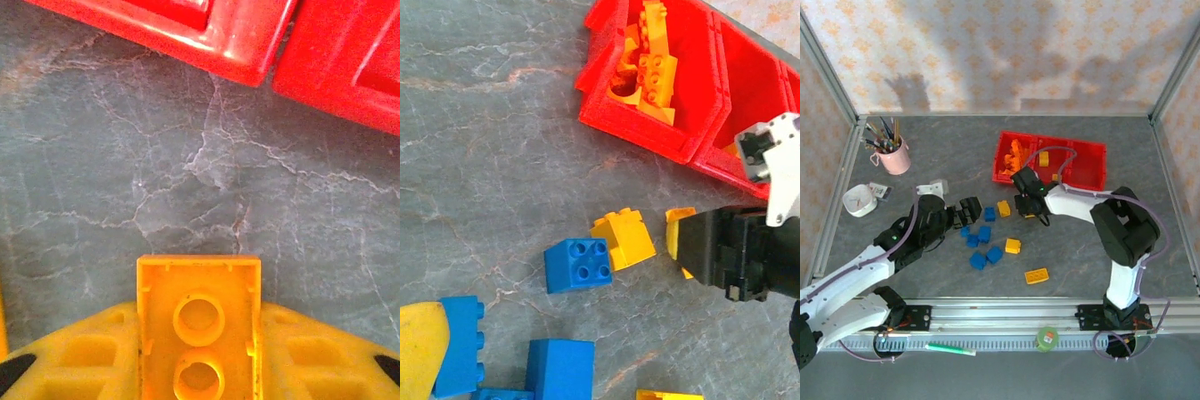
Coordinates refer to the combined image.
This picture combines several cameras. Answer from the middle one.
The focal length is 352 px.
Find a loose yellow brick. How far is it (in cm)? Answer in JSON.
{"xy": [621, 238], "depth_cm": 26.6}
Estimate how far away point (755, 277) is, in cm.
24.1
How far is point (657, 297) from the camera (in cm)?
30.3
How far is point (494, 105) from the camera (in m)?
0.284
